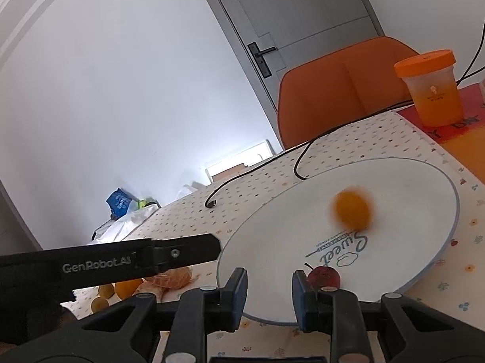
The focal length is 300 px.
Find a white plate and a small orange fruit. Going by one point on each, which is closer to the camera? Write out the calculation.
White plate: pixel (284, 252), depth ≈ 27.8 cm
Small orange fruit: pixel (353, 207), depth ≈ 25.0 cm
Depths: 25.0 < 27.8
Closer: small orange fruit
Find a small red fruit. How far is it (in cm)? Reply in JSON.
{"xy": [323, 277], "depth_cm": 19.9}
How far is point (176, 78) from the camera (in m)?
1.70
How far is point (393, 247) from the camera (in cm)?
21.5
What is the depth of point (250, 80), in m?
1.67
